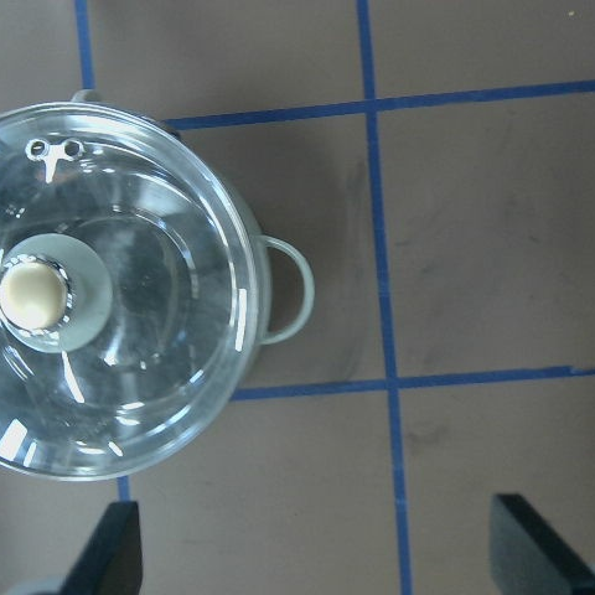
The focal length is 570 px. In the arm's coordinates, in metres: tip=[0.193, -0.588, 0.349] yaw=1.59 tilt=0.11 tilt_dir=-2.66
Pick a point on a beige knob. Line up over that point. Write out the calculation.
Beige knob: pixel (32, 291)
Spot straight below the gripper: (303, 366)
Offset right in the picture: about -0.154 m
Offset up in the picture: about 0.065 m
Picture right, in the arm's axes = (cos(yaw), sin(yaw)) = (cos(1.59), sin(1.59)) = (-0.019, 1.000)
Picture up, in the arm's axes = (-sin(yaw), cos(yaw)) = (-1.000, -0.019)
Move = offset right * picture right + offset up * picture up = -0.154 * (-0.019, 1.000) + 0.065 * (-1.000, -0.019) = (-0.062, -0.155) m
Target = tip + move = (0.193, -0.588) + (-0.062, -0.155) = (0.131, -0.743) m
Distance to move = sqrt((-0.062)^2 + (-0.155)^2) = 0.167 m
Lined up before the move (within 0.02 m)? 0.167 >= 0.02, so no
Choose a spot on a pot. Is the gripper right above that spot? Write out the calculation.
Pot: pixel (79, 272)
Spot straight below the gripper: (303, 366)
Offset right in the picture: about -0.136 m
Offset up in the picture: about 0.077 m
Picture right, in the arm's axes = (cos(yaw), sin(yaw)) = (cos(1.59), sin(1.59)) = (-0.019, 1.000)
Picture up, in the arm's axes = (-sin(yaw), cos(yaw)) = (-1.000, -0.019)
Move = offset right * picture right + offset up * picture up = -0.136 * (-0.019, 1.000) + 0.077 * (-1.000, -0.019) = (-0.074, -0.137) m
Target = tip + move = (0.193, -0.588) + (-0.074, -0.137) = (0.119, -0.725) m
Distance to move = sqrt((-0.074)^2 + (-0.137)^2) = 0.156 m
Lined up (within 0.02 m)? 0.156 >= 0.02, so no
